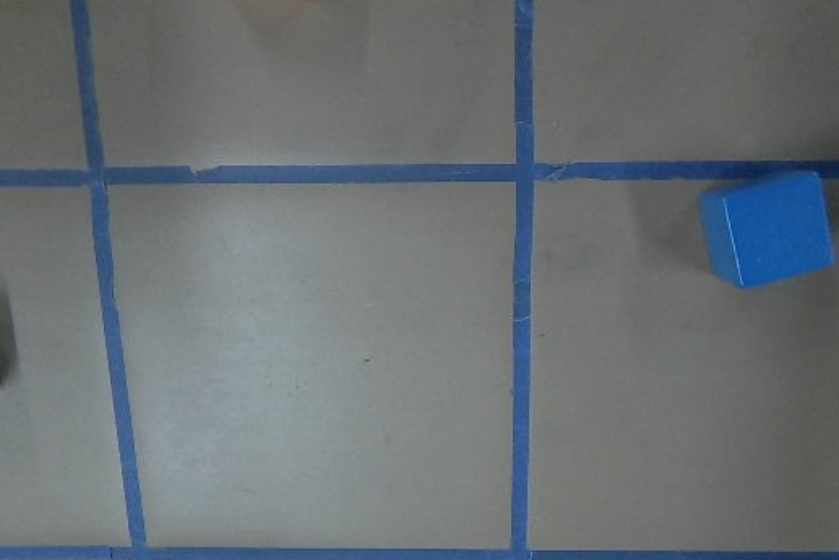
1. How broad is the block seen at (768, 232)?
The true width of the block seen at (768, 232) is 0.062 meters.
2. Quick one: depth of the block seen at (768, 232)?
From the lens, the block seen at (768, 232) is about 0.381 meters away.
